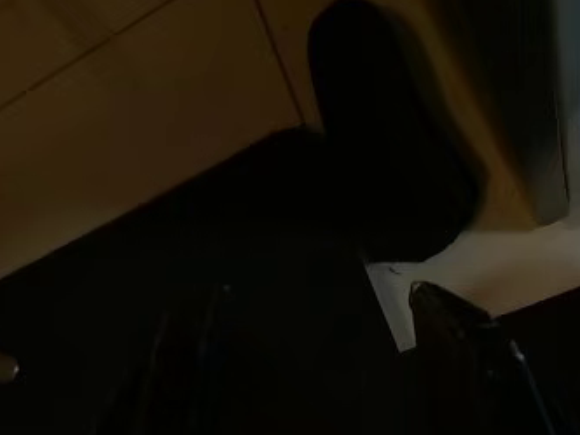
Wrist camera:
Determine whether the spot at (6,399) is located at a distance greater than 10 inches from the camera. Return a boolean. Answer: True
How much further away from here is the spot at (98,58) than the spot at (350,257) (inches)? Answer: 6.5 inches
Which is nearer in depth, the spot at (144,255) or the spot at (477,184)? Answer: The spot at (477,184)
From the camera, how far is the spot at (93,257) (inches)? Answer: 28.2 inches
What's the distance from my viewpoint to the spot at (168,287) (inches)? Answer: 26.4 inches
